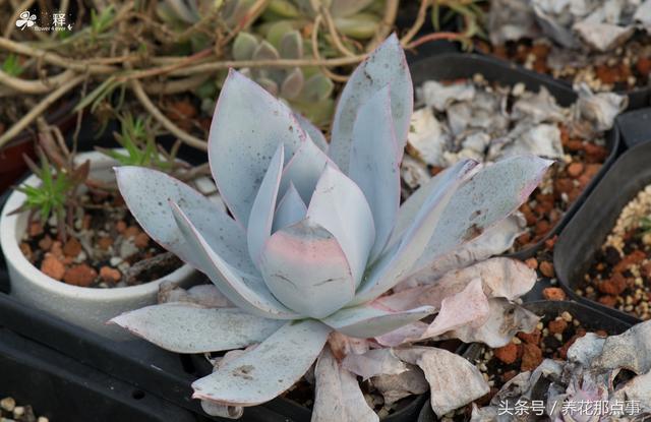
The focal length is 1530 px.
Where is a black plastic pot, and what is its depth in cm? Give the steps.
Pixel: (510, 77)
Edge pixels: (457, 53), (589, 191)
Apparent size = sqrt((589 - 457)**2 + (191 - 53)**2) = 191 px
Physical size ~ 8.8 cm
Distance from the camera = focal length * physical size / apparent size = 1530 * 8.8 / 191 = 70.5 cm
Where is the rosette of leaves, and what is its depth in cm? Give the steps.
Pixel: (287, 79)
Edge pixels: (239, 33), (331, 114)
Apparent size = sqrt((331 - 239)**2 + (114 - 33)**2) = 123 px
Physical size ~ 5.3 cm
Distance from the camera = focal length * physical size / apparent size = 1530 * 5.3 / 123 = 65.9 cm
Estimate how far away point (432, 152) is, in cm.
66.3
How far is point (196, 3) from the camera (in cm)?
67.5
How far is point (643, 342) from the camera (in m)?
0.542
